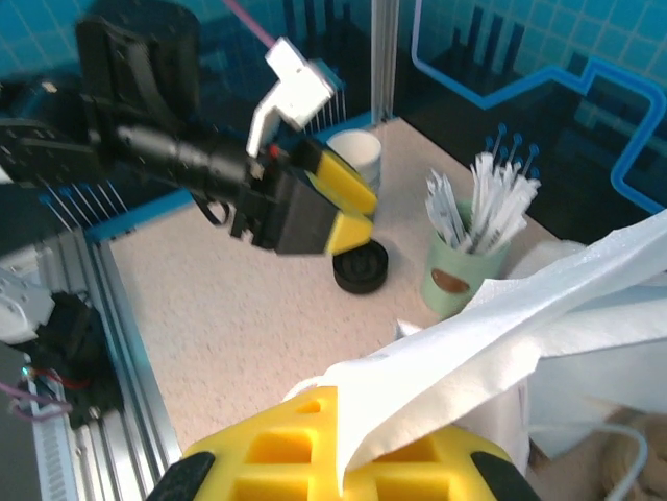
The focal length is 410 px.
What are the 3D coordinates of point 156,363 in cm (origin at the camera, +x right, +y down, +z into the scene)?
(-27.4, 16.8, 62.4)

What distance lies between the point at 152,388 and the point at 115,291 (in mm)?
211

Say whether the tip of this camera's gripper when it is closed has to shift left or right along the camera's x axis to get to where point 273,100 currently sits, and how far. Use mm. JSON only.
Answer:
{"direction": "left", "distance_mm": 43}

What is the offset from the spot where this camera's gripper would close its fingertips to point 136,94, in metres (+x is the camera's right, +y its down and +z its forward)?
(-0.130, -0.138, 0.169)

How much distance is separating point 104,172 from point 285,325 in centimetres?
40.7

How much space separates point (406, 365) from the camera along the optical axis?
2.75 inches

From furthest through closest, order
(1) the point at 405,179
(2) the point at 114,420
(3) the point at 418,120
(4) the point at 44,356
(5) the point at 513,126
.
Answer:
(3) the point at 418,120 → (1) the point at 405,179 → (5) the point at 513,126 → (2) the point at 114,420 → (4) the point at 44,356

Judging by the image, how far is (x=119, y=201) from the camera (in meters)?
0.833

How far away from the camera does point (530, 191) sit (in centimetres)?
50.1

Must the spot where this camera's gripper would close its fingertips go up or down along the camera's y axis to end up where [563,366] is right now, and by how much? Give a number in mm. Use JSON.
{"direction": "down", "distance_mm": 119}

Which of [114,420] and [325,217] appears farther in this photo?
[114,420]

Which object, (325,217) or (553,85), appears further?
(553,85)

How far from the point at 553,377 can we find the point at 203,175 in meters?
0.515

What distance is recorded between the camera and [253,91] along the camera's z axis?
2.719 ft

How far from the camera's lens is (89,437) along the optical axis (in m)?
0.558

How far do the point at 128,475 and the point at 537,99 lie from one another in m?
0.812

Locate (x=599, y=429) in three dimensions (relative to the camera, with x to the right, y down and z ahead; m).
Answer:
(0.323, 0.213, 0.492)

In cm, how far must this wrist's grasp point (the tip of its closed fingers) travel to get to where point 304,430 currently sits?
2.4

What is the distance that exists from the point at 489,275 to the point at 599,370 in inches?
7.66

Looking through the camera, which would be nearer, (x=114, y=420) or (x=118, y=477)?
(x=118, y=477)

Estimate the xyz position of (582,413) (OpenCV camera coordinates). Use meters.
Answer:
(0.312, 0.201, 0.511)

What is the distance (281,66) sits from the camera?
28.5 centimetres

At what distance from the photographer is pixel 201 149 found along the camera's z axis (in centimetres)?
29.7

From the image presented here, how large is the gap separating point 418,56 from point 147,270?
2.256ft

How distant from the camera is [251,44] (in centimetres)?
76.2

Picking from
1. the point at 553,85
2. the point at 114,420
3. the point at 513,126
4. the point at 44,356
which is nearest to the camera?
the point at 44,356

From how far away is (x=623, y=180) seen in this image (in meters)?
0.586
